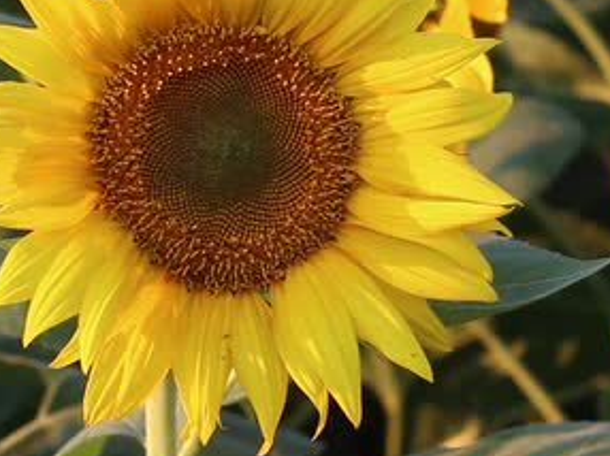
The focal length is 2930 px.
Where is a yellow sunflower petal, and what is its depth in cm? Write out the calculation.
Pixel: (318, 333)
Edge pixels: (306, 261), (355, 425)
Size in the image = √((355 - 306)² + (425 - 261)²) = 171 px
True size ≈ 6.2 cm
Distance = focal length × true size / size in the image = 2930 × 6.2 / 171 = 106.2 cm
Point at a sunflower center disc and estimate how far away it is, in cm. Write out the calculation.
Pixel: (225, 156)
Edge pixels: (135, 52), (310, 254)
Size in the image = √((310 - 135)² + (254 - 52)²) = 267 px
True size ≈ 10.0 cm
Distance = focal length × true size / size in the image = 2930 × 10.0 / 267 = 109.7 cm
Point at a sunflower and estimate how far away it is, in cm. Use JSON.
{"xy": [231, 158], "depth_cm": 111.3}
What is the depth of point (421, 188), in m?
1.056
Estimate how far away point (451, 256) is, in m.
1.046
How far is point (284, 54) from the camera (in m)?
1.094
